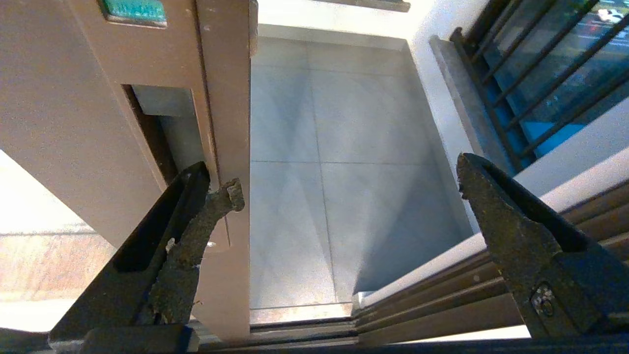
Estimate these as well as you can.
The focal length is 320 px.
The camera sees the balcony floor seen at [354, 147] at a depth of 1430 millimetres.
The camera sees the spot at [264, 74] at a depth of 1507 millimetres.
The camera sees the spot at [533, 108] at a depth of 1043 millimetres.
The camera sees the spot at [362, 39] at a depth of 1685 millimetres.
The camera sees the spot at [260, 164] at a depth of 1312 millimetres.
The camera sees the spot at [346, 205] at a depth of 1310 millimetres.
